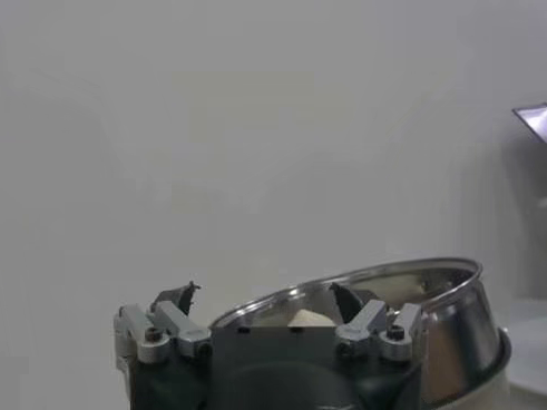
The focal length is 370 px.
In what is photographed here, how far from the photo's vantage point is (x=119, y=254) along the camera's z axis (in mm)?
642

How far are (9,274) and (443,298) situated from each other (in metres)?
0.639

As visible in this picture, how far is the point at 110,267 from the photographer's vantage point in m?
0.633

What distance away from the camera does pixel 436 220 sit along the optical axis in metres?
0.927

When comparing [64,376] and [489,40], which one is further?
[489,40]

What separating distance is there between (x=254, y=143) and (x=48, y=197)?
40.5cm

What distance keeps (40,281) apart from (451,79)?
1079 mm

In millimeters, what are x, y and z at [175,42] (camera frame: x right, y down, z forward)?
(-198, -326, 728)

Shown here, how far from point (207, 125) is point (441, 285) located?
0.507m

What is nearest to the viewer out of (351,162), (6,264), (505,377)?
(505,377)

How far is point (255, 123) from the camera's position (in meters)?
0.778

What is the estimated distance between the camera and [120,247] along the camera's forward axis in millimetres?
644

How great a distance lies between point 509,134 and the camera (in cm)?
107.3

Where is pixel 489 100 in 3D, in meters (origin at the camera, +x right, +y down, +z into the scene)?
(0.594, -0.287, 1.066)

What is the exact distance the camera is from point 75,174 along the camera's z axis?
63.0cm

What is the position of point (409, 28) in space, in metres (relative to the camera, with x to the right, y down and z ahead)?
(0.350, -0.458, 0.988)

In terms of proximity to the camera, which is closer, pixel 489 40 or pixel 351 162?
pixel 351 162

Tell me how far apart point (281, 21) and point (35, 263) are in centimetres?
70.4

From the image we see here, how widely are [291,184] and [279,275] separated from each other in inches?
7.67

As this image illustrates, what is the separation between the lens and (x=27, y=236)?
59.0 cm

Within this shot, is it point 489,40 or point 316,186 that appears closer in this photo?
point 316,186

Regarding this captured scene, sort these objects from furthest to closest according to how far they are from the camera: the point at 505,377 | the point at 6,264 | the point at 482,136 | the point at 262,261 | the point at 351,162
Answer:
the point at 482,136
the point at 351,162
the point at 262,261
the point at 6,264
the point at 505,377

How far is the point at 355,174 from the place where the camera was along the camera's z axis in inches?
34.10
